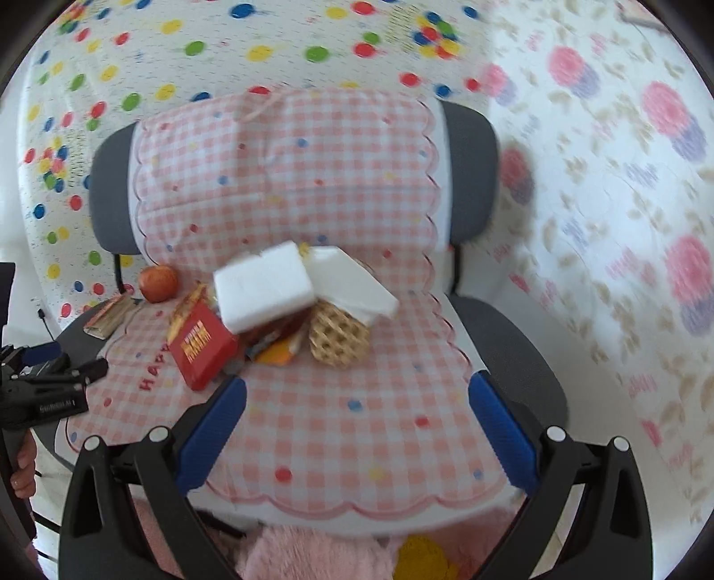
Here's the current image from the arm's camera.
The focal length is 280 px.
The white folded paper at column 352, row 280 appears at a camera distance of 34.3 centimetres.
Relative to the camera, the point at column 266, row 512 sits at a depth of 18.7 centimetres.
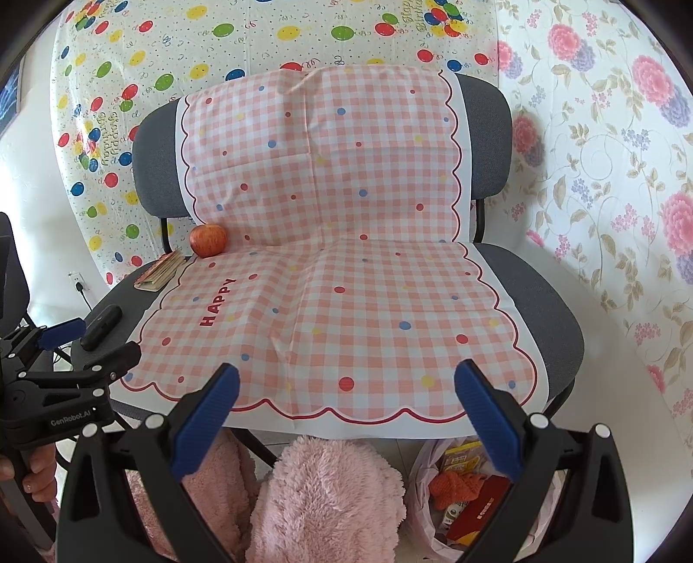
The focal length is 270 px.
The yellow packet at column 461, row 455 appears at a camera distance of 38.6 centimetres.
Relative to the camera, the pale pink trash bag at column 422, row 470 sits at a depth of 32.8 centimetres.
